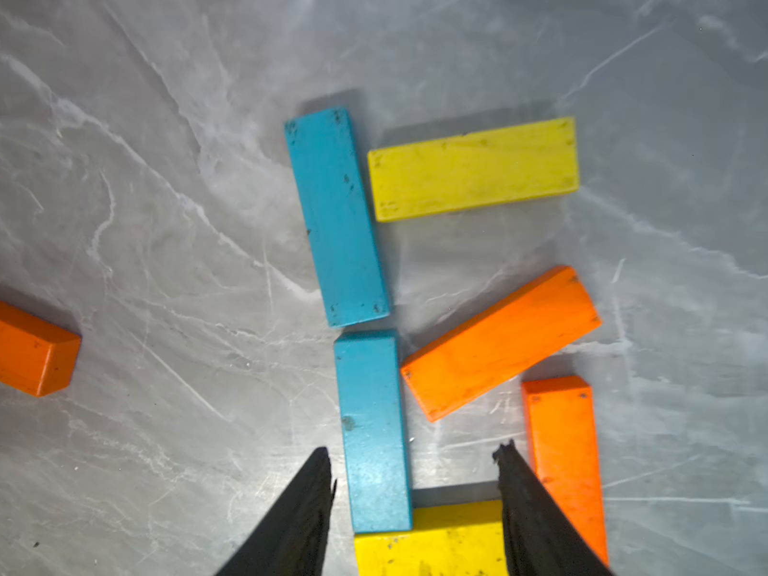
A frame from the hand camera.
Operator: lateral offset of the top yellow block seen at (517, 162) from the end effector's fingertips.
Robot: Right: 0.043 m.
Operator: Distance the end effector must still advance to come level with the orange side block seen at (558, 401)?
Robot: 0.049 m.
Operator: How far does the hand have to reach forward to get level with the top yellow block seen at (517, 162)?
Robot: 0.085 m.
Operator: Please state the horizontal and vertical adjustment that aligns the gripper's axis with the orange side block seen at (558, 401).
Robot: Right: 0.065 m / down: 0.025 m.
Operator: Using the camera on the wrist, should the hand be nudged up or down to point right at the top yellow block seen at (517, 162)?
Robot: Up.
